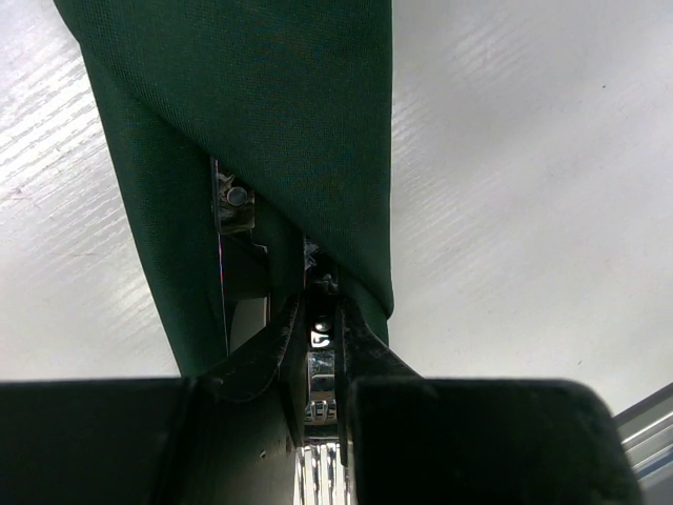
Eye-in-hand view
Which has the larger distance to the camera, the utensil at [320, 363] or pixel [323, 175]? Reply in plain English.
That's the utensil at [320, 363].
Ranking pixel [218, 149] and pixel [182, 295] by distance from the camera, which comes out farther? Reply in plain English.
My answer is pixel [182, 295].
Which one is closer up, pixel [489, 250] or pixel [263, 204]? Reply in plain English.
The nearer one is pixel [263, 204].
